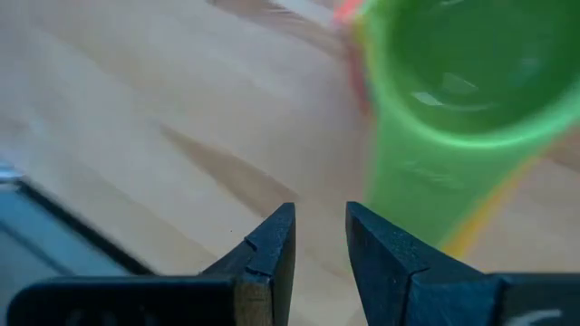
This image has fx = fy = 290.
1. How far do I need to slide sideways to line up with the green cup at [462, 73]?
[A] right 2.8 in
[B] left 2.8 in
A
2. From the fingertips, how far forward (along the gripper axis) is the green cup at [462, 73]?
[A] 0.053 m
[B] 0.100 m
A
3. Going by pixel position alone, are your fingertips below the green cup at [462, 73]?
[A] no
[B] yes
B
